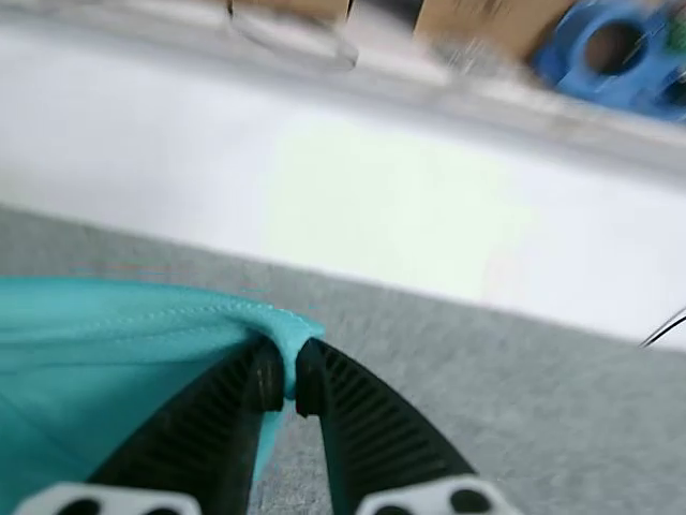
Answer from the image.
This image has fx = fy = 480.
**Question:** From where this photo was taken, how far away is the point at <404, 74>?
**Answer:** Approx. 41.9cm.

**Question:** Camera-to-point at <566, 326> range?
**Answer:** Approx. 58.7cm.

**Question:** Is the point at <74, 159> further back in the scene than the point at <192, 15>? Return a boolean.
**Answer:** True

**Question:** For this image, determine the depth of the point at <405, 341>.
**Answer:** Approx. 51.0cm.

**Question:** Let me know the depth of the point at <465, 299>.
**Answer:** Approx. 58.1cm.

